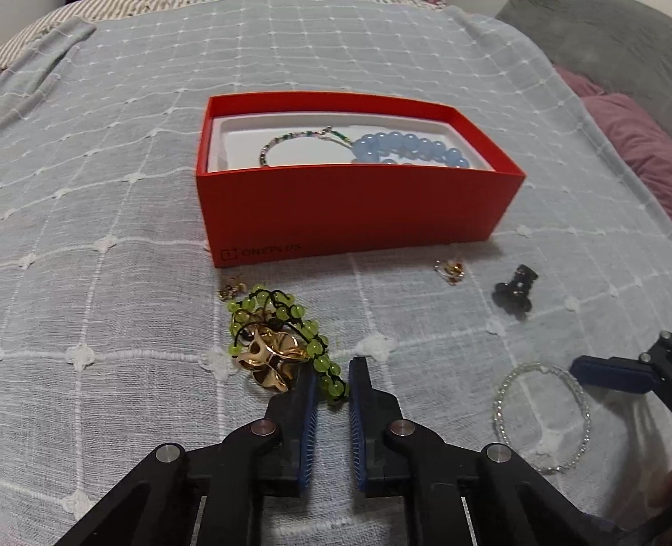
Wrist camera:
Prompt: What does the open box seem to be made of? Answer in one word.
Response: Cardboard

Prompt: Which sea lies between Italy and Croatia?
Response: The Adriatic Sea

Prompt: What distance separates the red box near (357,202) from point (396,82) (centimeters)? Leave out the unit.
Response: 42.6

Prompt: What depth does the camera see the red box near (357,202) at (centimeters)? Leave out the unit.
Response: 13.7

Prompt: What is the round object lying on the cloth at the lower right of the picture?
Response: A beaded bracelet

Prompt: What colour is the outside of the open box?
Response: Red

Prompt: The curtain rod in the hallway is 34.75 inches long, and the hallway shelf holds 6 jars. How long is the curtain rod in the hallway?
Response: The curtain rod is 34.75 inches long.

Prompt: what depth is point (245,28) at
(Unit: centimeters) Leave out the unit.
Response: 50.5

